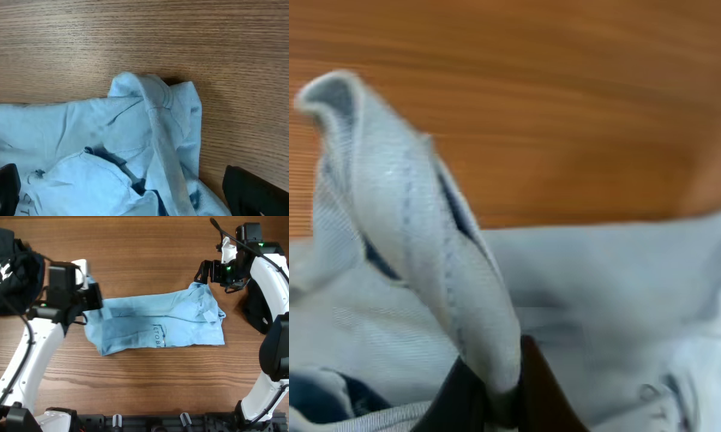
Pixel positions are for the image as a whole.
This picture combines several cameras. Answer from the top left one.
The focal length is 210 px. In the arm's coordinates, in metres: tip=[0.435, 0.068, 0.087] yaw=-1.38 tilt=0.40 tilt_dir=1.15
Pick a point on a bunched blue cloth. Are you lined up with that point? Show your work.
Bunched blue cloth: at (115, 131)
Spot straight below the gripper: (155, 130)
Gap right in the picture ≈ -0.043 m
Gap up in the picture ≈ -0.015 m
Picture right, in the arm's axes = (cos(yaw), sin(yaw)) = (cos(-1.38), sin(-1.38)) = (0.190, -0.982)
Picture up, in the arm's axes = (-sin(yaw), cos(yaw)) = (0.982, 0.190)
Move = gap right × picture right + gap up × picture up = -0.043 × (0.190, -0.982) + (-0.015) × (0.982, 0.190) = (-0.023, 0.039) m
New position = tip + move = (0.435, 0.068) + (-0.023, 0.039) = (0.412, 0.107) m
Distance to move = √((-0.023)² + 0.039²) = 0.045 m
Lined up (within 0.02 m)? 0.045 ≥ 0.02, so no
